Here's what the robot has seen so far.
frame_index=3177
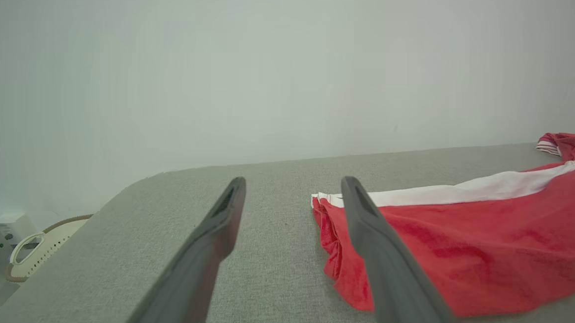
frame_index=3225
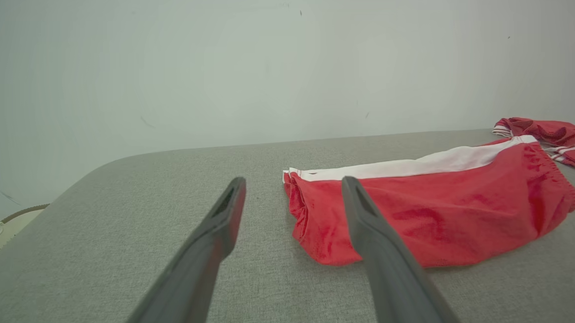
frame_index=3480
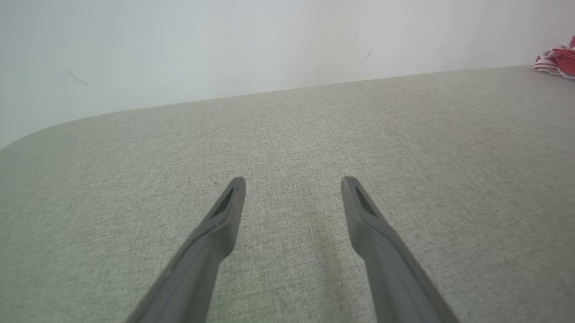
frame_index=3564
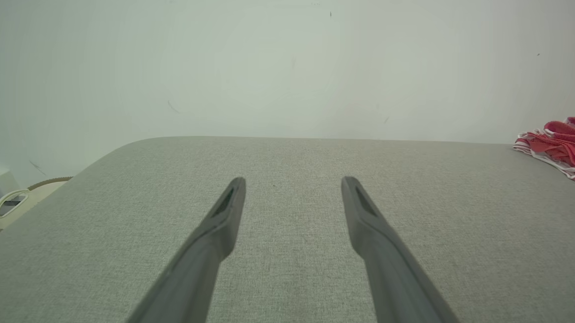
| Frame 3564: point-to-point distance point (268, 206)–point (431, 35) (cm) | 58.5 |
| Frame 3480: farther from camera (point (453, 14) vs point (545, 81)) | point (453, 14) |
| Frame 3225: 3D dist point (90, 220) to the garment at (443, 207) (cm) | 38.1 |
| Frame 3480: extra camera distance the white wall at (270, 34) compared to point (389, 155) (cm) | 26.6 |
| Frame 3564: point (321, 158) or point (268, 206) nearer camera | point (268, 206) |
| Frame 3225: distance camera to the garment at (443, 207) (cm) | 20.8 |
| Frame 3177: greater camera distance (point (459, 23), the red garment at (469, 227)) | point (459, 23) |
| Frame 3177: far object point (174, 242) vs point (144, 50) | point (144, 50) |
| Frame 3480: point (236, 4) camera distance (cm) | 41.9 |
